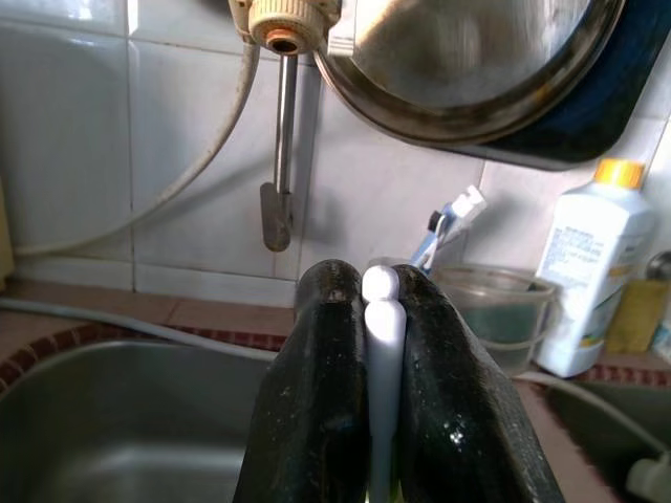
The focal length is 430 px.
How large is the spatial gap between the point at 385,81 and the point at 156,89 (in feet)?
0.739

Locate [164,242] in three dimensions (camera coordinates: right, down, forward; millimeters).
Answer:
(-193, -8, 465)

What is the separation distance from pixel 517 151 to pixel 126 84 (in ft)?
1.295

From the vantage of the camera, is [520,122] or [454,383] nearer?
[454,383]

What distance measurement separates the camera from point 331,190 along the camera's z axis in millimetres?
457

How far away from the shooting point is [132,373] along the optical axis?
0.413 m

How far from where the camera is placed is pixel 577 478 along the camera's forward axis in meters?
0.318

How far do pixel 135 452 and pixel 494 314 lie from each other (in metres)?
0.387

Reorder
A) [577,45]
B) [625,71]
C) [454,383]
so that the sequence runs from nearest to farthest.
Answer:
[454,383]
[577,45]
[625,71]

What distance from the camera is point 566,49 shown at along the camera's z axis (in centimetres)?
33.4

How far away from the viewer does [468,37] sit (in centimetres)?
34.1

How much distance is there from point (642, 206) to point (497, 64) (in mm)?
198

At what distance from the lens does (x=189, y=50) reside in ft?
1.321

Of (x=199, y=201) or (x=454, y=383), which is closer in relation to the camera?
(x=454, y=383)

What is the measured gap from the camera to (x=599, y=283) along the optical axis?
0.403 m

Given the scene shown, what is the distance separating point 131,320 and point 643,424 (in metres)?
0.577

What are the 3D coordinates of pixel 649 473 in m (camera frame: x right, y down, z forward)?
(0.350, 0.252, 0.470)

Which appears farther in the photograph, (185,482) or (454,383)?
(185,482)

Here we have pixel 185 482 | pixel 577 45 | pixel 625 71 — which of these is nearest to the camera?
pixel 577 45

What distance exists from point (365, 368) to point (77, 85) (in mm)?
465

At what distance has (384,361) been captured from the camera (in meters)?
0.071

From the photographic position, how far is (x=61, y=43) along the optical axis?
39.6 cm

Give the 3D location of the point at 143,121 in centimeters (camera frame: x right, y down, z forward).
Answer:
(-19.7, -12.9, 42.1)
